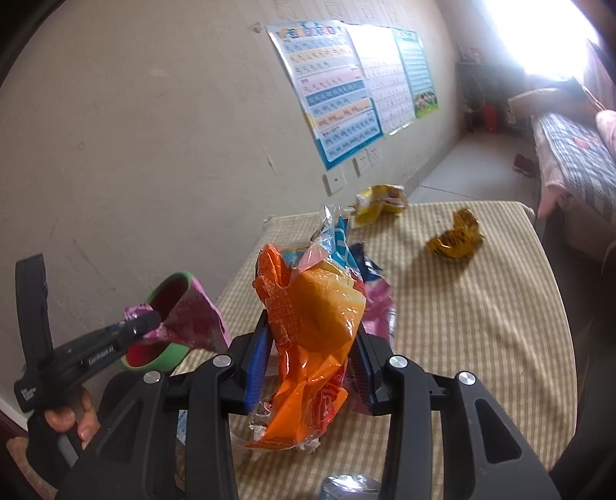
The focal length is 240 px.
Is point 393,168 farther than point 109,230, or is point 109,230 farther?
point 393,168

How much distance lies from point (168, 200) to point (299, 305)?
587mm

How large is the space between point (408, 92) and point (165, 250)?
4.485 feet

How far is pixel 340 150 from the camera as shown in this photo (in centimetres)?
83.6

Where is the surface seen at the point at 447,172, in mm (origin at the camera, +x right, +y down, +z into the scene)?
(912, -569, 1287)

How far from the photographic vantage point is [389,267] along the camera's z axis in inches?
12.89

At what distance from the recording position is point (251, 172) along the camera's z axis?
0.656 m

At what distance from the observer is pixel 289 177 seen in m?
0.744

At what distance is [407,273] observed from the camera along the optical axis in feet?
1.012

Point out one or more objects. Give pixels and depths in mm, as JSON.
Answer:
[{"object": "orange bag", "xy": [312, 335], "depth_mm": 99}, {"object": "crumpled yellow-brown wrapper", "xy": [454, 239], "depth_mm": 286}, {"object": "pink wrapper scrap", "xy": [379, 312], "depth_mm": 225}, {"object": "dark blue packet", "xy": [366, 265], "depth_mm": 243}, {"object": "yellow packet", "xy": [379, 202], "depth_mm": 406}]

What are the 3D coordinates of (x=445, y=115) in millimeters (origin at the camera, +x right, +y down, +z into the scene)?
(1028, -1081, 1313)

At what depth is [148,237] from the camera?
525 mm

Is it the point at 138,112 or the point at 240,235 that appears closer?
the point at 138,112

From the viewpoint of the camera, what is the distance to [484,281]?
0.248 m

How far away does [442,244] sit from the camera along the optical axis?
0.929ft

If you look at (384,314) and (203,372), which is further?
(384,314)

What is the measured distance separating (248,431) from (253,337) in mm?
213

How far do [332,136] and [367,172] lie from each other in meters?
0.256
